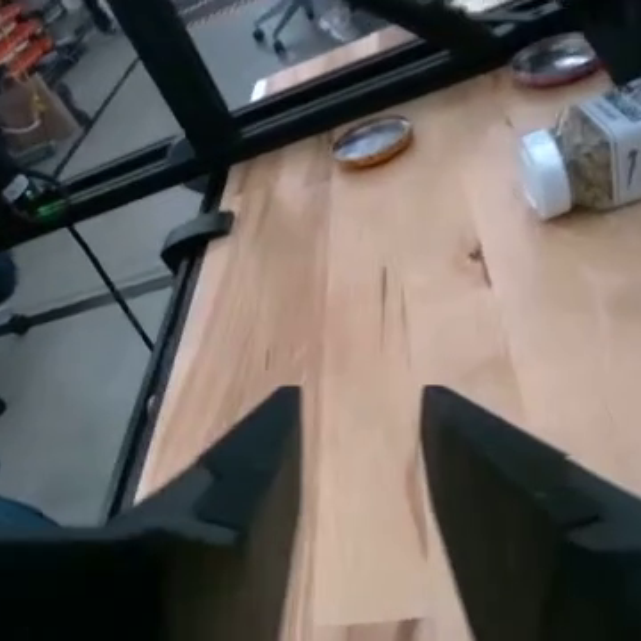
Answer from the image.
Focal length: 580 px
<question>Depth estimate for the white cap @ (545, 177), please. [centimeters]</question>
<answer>28.7 centimeters</answer>
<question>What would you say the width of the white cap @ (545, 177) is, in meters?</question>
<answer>0.022 meters</answer>
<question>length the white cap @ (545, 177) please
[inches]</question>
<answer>1.7 inches</answer>
